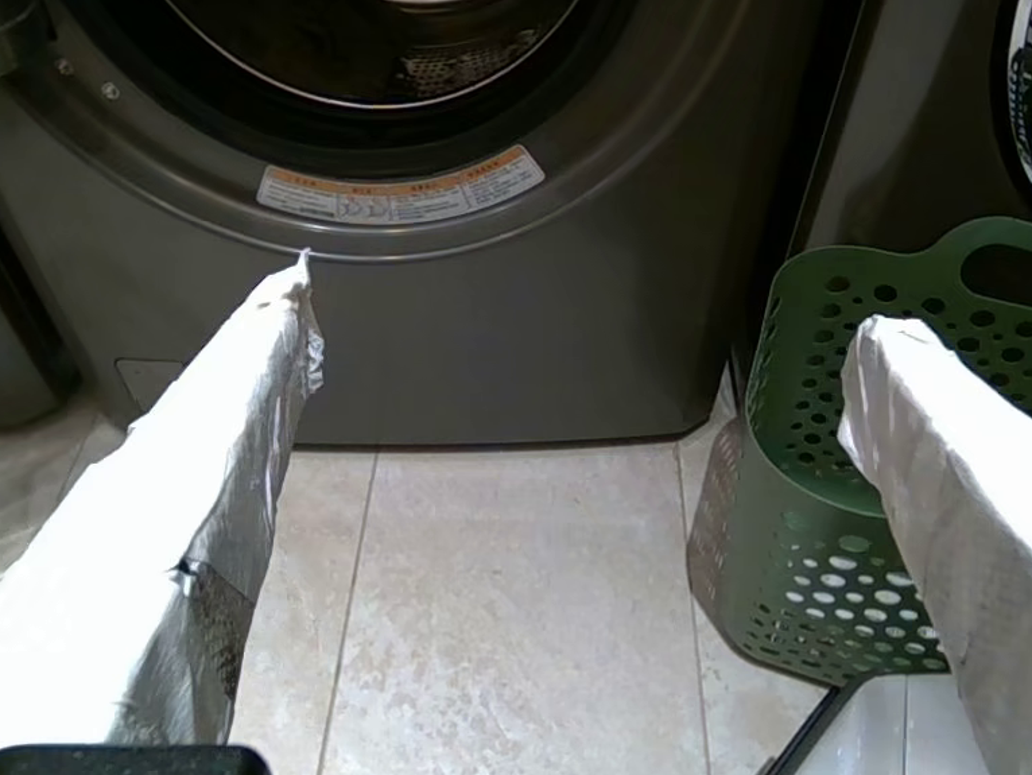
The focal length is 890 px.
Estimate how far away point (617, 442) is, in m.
1.000
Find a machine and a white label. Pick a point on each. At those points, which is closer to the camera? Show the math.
Machine: pixel (379, 55), depth: about 106.7 cm
White label: pixel (439, 197), depth: about 75.7 cm
Depths: 75.7 < 106.7
Closer: white label
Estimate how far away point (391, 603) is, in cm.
87.6
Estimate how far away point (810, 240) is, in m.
0.775
